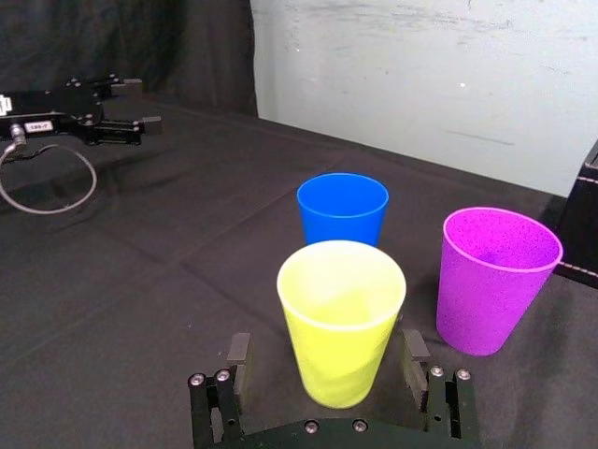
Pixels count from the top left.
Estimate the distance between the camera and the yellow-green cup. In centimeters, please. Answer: 22.5 cm
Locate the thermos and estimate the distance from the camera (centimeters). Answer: The camera can't see the thermos from here.
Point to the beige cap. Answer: This photo doesn't show any beige cap.
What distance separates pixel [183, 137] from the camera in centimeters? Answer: 59.2 cm
